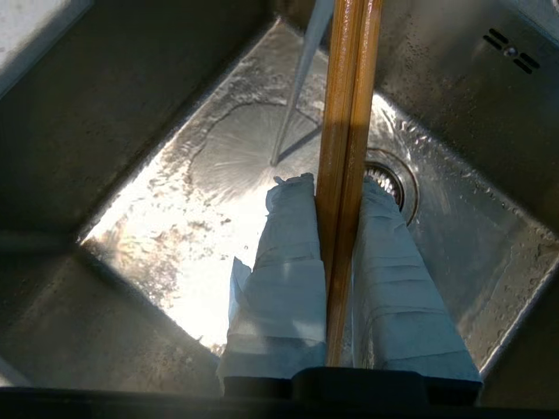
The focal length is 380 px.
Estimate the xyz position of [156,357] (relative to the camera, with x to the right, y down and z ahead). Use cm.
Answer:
(-12.2, 14.8, 37.9)

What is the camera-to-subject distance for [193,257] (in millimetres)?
453

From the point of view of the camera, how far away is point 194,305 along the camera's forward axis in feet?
1.457

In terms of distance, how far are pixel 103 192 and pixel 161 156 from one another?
0.078 metres

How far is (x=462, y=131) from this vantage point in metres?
0.428

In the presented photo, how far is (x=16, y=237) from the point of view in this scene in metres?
0.354

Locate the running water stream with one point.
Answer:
(301, 75)

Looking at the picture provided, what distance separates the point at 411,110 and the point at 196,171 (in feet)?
0.913

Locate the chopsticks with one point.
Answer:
[349, 88]

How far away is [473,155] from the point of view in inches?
17.66

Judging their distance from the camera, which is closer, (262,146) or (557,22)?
(557,22)

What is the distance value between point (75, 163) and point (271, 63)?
0.263 m

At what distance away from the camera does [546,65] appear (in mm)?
290

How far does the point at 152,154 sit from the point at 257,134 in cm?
13.0

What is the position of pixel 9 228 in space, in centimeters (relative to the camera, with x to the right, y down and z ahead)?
(-23.9, 1.7, 34.2)

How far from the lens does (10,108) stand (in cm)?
26.0

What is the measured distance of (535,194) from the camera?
425 millimetres

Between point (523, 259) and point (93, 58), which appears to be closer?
point (93, 58)
